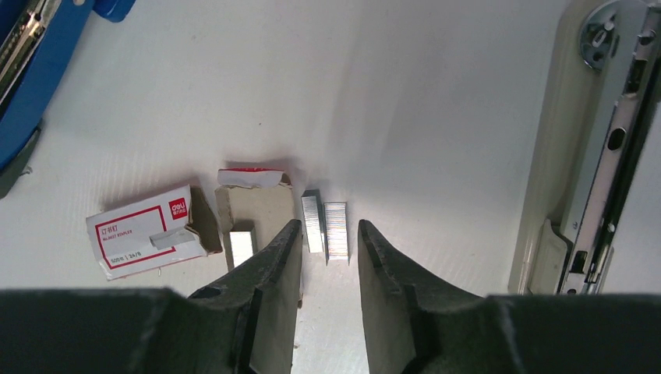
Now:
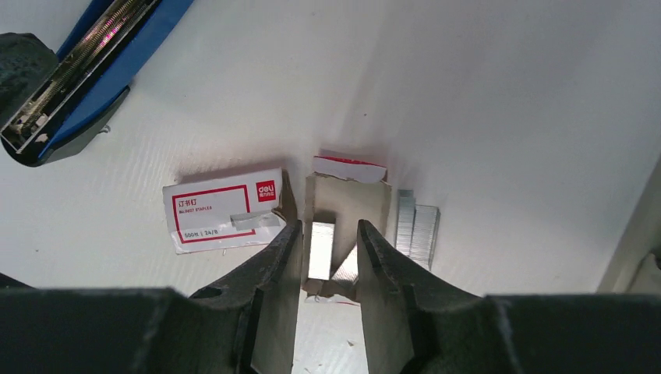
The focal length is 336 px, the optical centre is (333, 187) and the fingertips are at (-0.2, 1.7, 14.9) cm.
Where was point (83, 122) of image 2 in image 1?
[1, 167]
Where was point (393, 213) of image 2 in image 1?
[300, 214]
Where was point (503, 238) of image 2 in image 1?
[413, 224]
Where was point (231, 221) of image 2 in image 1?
[151, 242]
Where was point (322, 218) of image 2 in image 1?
[241, 227]
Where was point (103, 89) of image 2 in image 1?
[6, 134]
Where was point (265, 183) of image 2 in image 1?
[176, 201]
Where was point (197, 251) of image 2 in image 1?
[127, 275]
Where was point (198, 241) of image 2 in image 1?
[124, 265]
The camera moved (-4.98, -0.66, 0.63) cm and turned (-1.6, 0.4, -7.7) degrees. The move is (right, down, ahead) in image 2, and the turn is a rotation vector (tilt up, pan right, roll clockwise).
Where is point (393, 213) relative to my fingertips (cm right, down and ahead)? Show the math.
Match in image 1: (300, 214)
Lens distortion: small
Without the rotation = (300, 214) rotated by (1.6, -0.4, 7.7) degrees = (295, 200)
Disparity in x = 295 − 393 = -98 px
Pixels from centre = 295 − 333 = -38 px
Depth = (focal length × move right − pixels from centre × move ahead) ÷ disparity = (336 × (-4.98) − (-38) × 0.63) ÷ (-98) = (-1673.28 − (-23.94)) ÷ (-98) = -1649.34 ÷ (-98) = 16.8 cm
Right of the camera = (x − centre x) × depth ÷ focal length = (393 − 333) × 16.8 ÷ 336 = 3.0 cm
Down from the camera = (y − centre y) × depth ÷ focal length = (213 − 187) × 16.8 ÷ 336 = 1.3 cm
Offset = (right, down, depth) − fingertips = (3.0, 1.3, 16.8) − (-0.2, 1.7, 14.9) = (3.2, -0.4, 1.9) cm
Between the fingers? maybe
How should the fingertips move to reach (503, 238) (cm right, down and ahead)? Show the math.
Match in image 1: (413, 224)
Lens distortion: small
Without the rotation = (413, 224) rotated by (1.6, -0.4, 7.7) degrees = (405, 225)
Disparity in x = 405 − 503 = -98 px
Pixels from centre = 405 − 333 = 72 px
Depth = (focal length × move right − pixels from centre × move ahead) ÷ disparity = (336 × (-4.98) − 72 × 0.63) ÷ (-98) = (-1673.28 − 45.36) ÷ (-98) = -1718.64 ÷ (-98) = 17.5 cm
Right of the camera = (x − centre x) × depth ÷ focal length = (503 − 333) × 17.5 ÷ 336 = 8.9 cm
Down from the camera = (y − centre y) × depth ÷ focal length = (238 − 187) × 17.5 ÷ 336 = 2.7 cm
Offset = (right, down, depth) − fingertips = (8.9, 2.7, 17.5) − (-0.2, 1.7, 14.9) = (9.1, 1.0, 2.6) cm
Between the fingers? no
